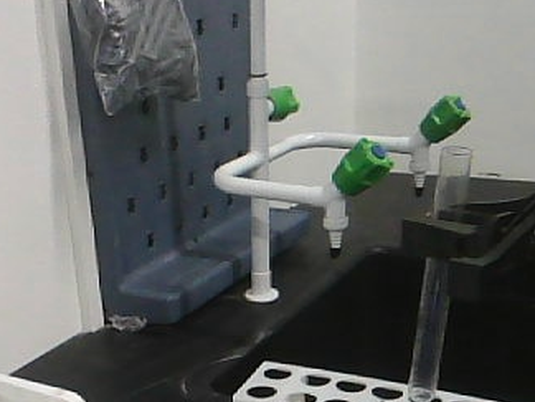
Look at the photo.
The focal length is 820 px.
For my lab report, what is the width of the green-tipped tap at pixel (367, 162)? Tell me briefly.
The green-tipped tap at pixel (367, 162) has a width of 5.6 cm.
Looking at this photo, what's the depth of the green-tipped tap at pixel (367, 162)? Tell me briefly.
The green-tipped tap at pixel (367, 162) lies at roughly 78.5 cm from the camera.
